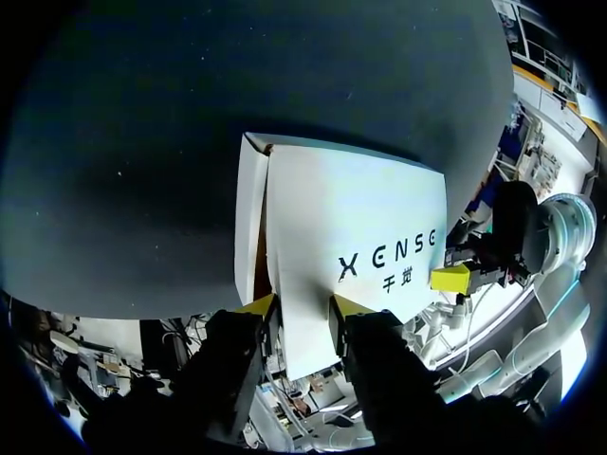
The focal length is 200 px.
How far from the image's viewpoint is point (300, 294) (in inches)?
3.77

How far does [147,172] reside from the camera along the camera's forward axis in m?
0.09

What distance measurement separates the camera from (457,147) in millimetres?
229

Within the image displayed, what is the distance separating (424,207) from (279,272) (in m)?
0.14

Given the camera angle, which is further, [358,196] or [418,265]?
[418,265]

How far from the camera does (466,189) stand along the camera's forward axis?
36.7cm

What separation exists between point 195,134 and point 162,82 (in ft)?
0.12

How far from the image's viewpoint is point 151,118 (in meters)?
0.07

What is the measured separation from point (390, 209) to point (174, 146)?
0.14 m

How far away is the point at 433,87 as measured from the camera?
139 mm

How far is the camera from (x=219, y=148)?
0.10m

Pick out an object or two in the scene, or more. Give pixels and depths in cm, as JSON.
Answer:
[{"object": "lid", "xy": [350, 238], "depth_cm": 10.8}]

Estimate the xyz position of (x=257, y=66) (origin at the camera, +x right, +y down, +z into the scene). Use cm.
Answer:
(-2.6, -8.5, 8.2)

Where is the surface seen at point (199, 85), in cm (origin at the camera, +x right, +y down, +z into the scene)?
(-5.5, -7.1, 7.6)

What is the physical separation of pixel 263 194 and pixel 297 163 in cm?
2.1

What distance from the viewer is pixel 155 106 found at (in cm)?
6.9

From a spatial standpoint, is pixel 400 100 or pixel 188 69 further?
pixel 400 100

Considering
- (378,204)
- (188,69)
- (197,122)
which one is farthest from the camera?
(378,204)
